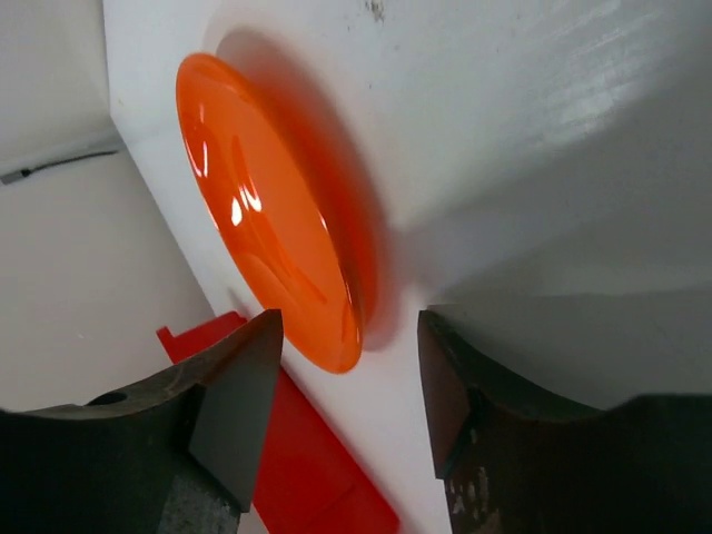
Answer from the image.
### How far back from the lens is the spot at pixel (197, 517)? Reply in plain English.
Looks like 7.8 centimetres.

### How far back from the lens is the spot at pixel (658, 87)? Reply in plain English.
Looks like 6.2 centimetres.

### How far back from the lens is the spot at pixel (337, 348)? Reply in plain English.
Looks like 19.8 centimetres.

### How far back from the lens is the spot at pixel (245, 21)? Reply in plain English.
Looks like 15.6 centimetres.

